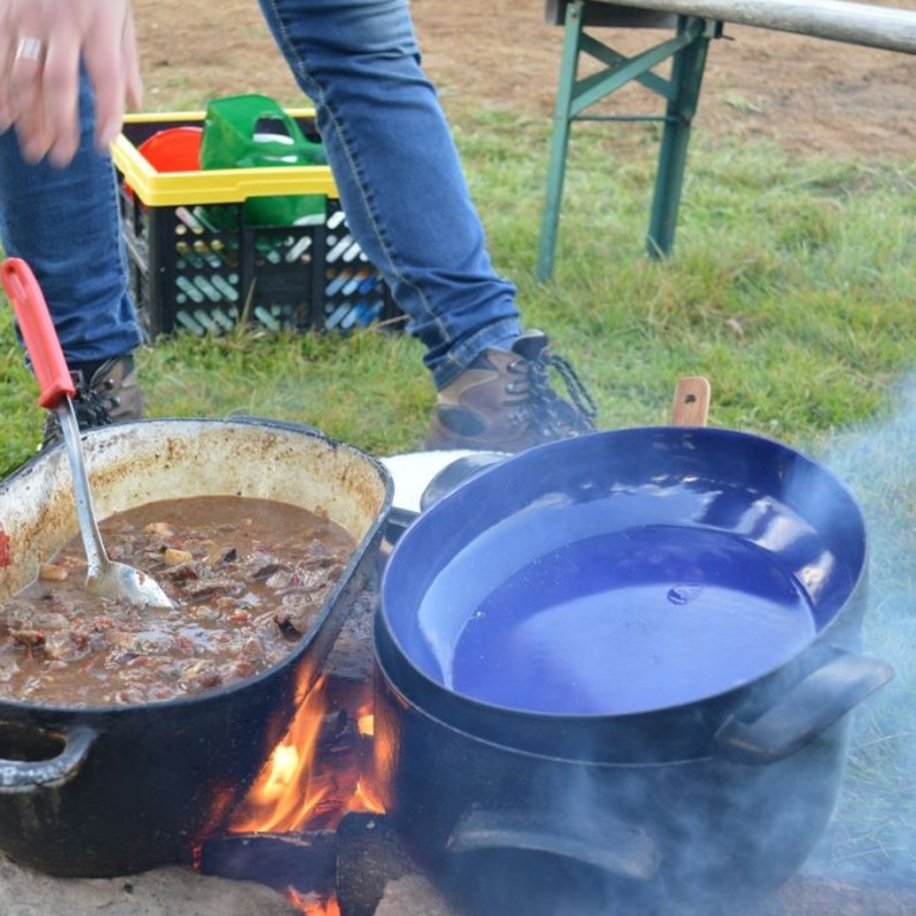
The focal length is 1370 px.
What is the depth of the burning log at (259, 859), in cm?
175.0
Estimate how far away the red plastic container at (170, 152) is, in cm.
400.8
